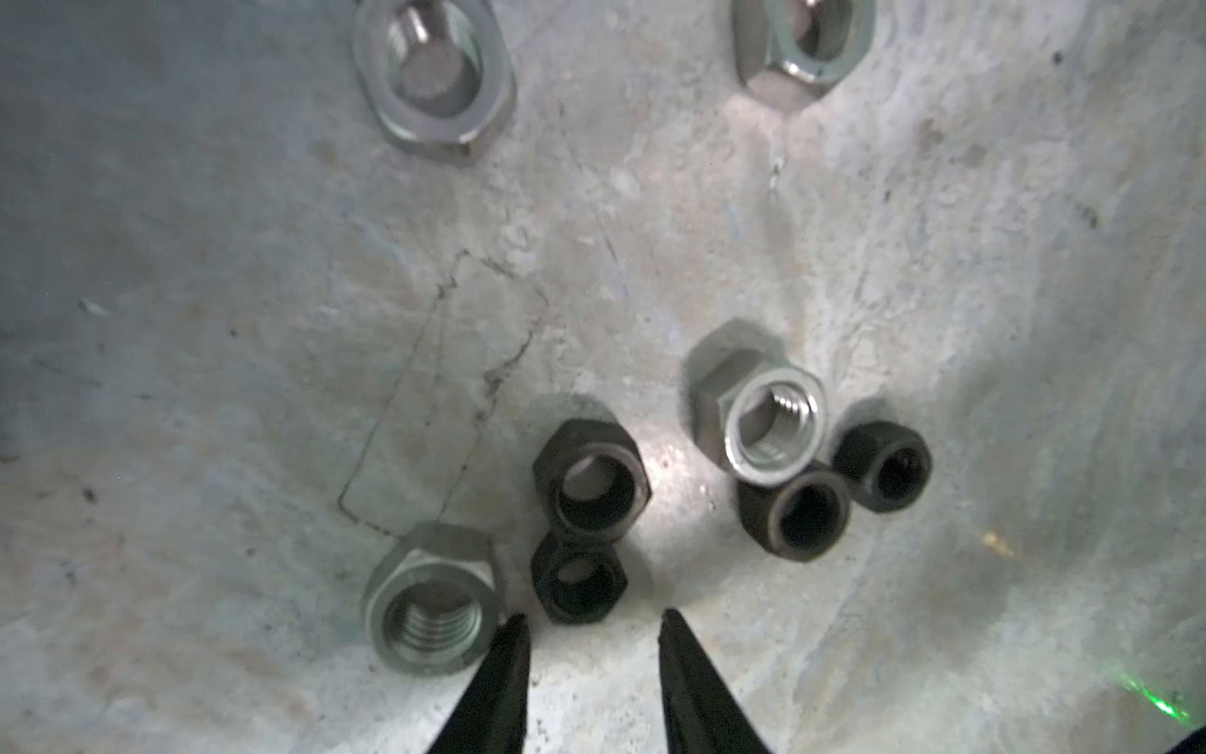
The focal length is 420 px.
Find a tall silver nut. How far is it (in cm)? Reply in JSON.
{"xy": [429, 48], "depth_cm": 6.9}
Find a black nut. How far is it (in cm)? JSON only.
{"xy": [885, 459], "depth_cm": 10.0}
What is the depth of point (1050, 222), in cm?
10.2
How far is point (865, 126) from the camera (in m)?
0.088
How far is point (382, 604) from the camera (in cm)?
7.9
